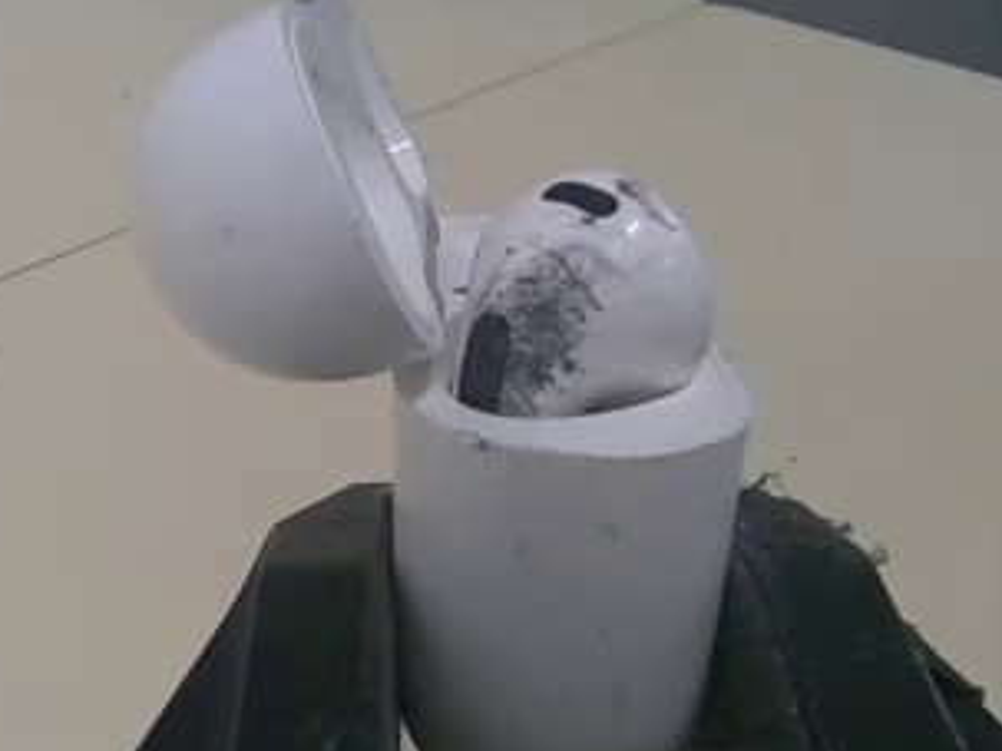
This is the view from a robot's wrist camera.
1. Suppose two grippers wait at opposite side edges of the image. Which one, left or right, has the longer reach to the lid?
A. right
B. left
A
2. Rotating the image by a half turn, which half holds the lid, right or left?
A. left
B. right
B
